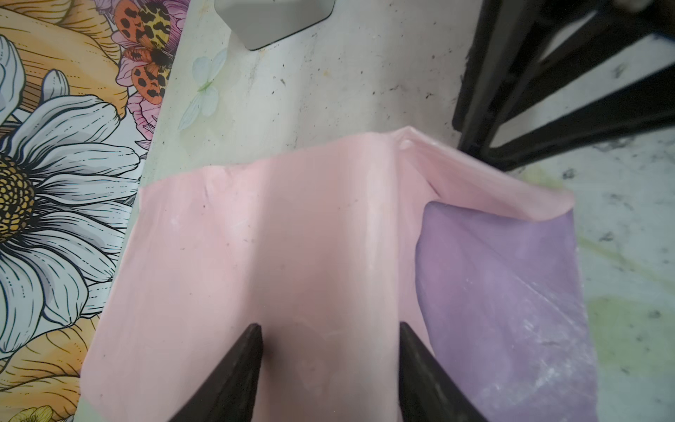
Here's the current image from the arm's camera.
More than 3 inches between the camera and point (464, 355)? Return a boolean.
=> true
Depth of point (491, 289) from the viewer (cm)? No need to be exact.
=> It's roughly 12 centimetres from the lens.
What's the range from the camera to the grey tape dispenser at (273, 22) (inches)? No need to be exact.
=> Roughly 9 inches from the viewpoint.
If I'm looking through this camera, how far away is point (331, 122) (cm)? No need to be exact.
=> Somewhere near 19 centimetres.
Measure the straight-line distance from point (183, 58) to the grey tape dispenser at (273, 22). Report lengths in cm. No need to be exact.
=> Close to 22 centimetres.
